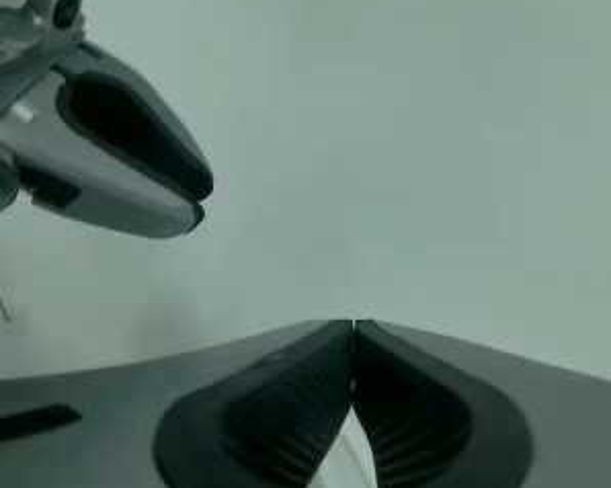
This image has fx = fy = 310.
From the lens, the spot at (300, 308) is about 77cm away.
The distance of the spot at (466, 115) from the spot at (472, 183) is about 12cm.
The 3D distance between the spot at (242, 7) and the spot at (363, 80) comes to 40cm.
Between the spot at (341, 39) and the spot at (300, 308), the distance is 68cm.
